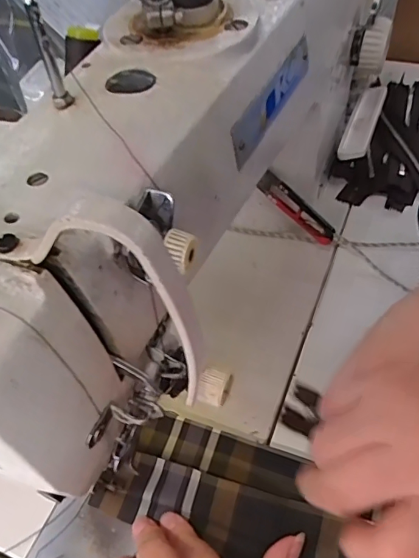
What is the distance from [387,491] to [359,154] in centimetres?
31.3

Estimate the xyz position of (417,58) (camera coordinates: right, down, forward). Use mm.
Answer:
(257, -272, 624)

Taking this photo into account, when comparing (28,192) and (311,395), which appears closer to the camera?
(28,192)

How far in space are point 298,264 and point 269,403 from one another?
142mm

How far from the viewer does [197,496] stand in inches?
11.82

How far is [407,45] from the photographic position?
1.963 ft

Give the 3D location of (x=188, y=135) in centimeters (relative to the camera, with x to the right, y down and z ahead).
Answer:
(-0.9, -5.9, 20.2)

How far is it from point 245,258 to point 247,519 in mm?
228

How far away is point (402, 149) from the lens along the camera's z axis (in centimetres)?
50.8

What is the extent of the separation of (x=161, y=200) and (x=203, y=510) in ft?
0.701

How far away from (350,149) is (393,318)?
0.249 meters

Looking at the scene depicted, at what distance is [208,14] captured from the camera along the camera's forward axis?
243mm

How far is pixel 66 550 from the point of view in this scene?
0.292 meters

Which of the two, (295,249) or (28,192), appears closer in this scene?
(28,192)

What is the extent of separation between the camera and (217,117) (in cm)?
22.2

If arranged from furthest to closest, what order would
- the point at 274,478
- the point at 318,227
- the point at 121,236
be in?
the point at 318,227 > the point at 274,478 > the point at 121,236

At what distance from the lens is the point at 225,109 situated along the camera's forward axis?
226 millimetres

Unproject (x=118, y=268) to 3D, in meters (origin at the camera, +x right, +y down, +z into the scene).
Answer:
(-0.033, -0.004, 0.173)

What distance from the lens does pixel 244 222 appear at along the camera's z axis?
0.464 meters

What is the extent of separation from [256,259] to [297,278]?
0.041m

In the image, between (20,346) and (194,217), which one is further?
(194,217)

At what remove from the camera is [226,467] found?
1.042ft

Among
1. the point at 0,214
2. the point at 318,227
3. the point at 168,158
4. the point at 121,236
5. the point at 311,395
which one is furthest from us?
the point at 318,227
